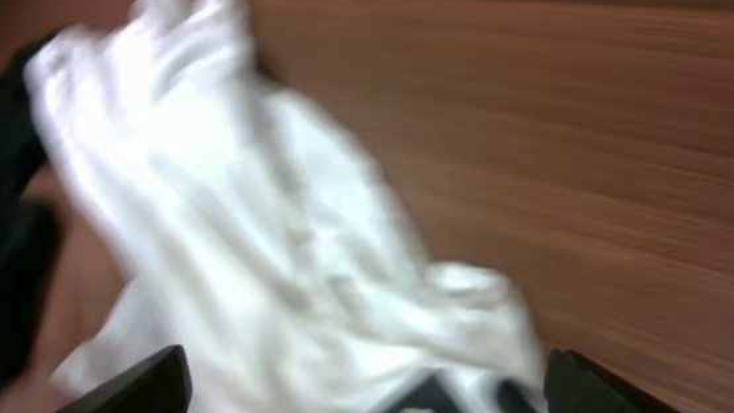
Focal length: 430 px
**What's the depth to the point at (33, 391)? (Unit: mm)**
The depth is 353 mm.

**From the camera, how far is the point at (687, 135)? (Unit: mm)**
It's 244 mm away.

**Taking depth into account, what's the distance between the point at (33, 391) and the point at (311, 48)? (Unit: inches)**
That's roughly 14.4 in.

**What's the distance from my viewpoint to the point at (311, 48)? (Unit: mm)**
It's 376 mm away.

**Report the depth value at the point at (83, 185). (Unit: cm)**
Looks like 39.0 cm.

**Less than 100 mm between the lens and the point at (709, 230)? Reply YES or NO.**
NO

